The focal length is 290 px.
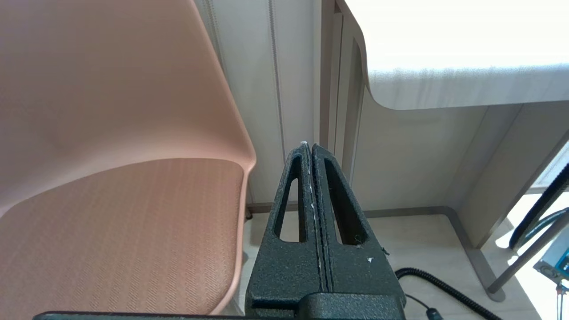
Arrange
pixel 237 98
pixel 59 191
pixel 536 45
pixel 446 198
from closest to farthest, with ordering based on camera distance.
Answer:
pixel 536 45
pixel 59 191
pixel 237 98
pixel 446 198

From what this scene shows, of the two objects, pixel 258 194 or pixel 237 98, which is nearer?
pixel 237 98

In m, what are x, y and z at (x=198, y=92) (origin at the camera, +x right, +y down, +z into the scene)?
(-0.180, -0.145, 0.588)

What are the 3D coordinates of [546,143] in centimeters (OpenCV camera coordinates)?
(56.1, -4.4, 62.5)

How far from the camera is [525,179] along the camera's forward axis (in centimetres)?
69.8

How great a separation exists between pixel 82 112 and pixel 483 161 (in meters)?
1.031

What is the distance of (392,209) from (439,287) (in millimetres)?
303

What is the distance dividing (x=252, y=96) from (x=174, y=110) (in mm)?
219

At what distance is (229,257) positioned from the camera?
460 mm

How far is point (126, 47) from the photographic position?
0.514 m

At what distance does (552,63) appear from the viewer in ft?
0.878

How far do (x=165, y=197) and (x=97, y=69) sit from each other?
26.8 centimetres

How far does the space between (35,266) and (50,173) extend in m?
0.227

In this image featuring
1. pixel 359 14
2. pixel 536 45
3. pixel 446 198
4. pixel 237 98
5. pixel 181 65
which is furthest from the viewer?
pixel 446 198

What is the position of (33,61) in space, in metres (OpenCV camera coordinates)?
(-0.446, -0.179, 0.503)

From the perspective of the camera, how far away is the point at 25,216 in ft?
1.843

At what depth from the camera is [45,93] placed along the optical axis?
0.545 metres

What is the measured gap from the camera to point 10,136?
0.558 metres

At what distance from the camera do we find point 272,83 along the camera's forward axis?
2.400ft

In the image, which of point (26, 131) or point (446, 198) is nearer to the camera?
point (26, 131)

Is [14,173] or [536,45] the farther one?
[14,173]

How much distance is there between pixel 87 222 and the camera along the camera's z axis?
539mm

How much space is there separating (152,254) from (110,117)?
1.044 feet
